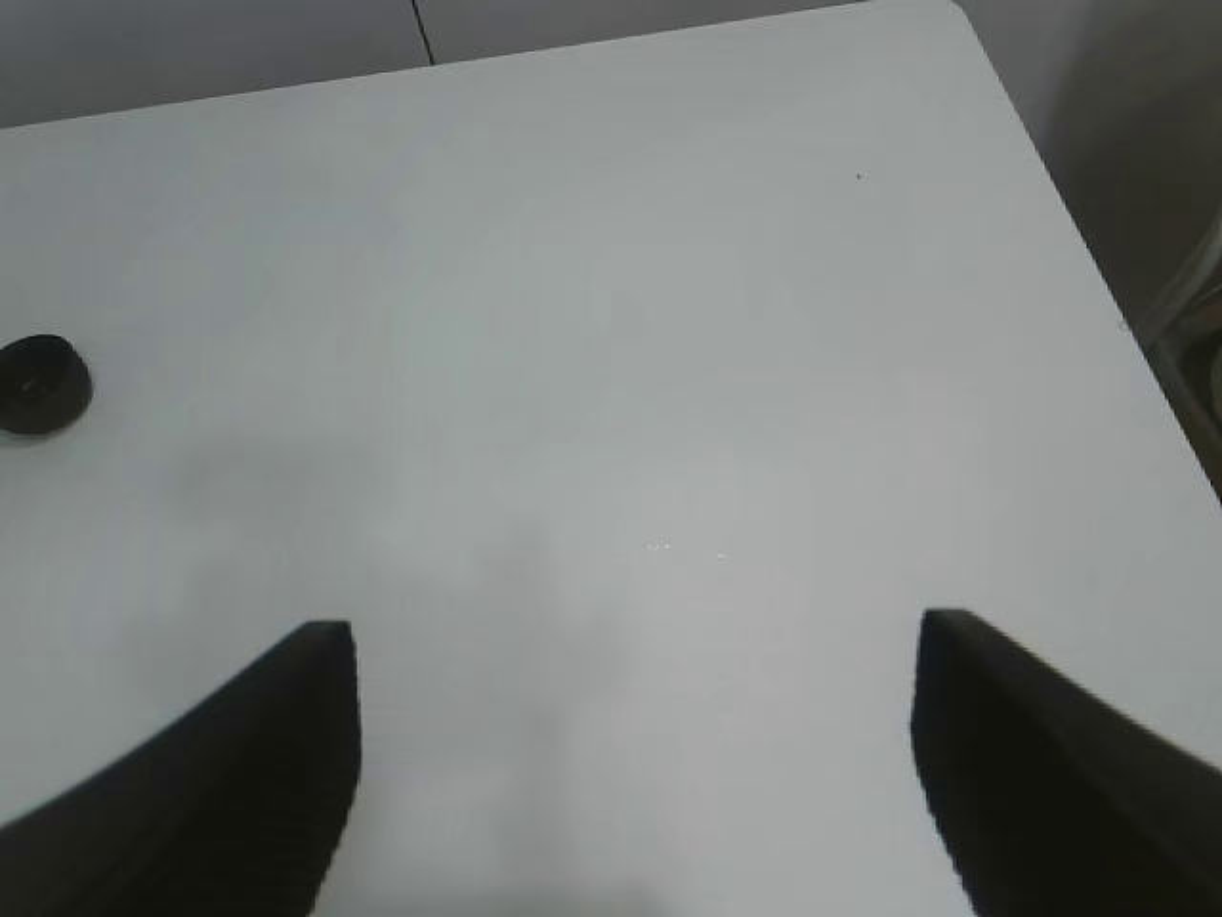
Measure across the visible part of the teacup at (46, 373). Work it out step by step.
Actual size: about 4.9 cm
Edge pixels: (46, 335), (46, 436)
Size in pixels = 436 - 335 = 101 px
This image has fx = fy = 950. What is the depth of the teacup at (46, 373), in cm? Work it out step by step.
Depth = focal length * actual size / size in pixels = 950 * 4.9 / 101 = 46.1 cm
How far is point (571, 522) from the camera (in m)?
0.398
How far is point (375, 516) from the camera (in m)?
0.405
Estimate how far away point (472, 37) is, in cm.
64.2
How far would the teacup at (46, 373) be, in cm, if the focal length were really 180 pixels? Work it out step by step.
Depth = focal length * actual size / size in pixels = 180 * 4.9 / 101 = 8.7 cm
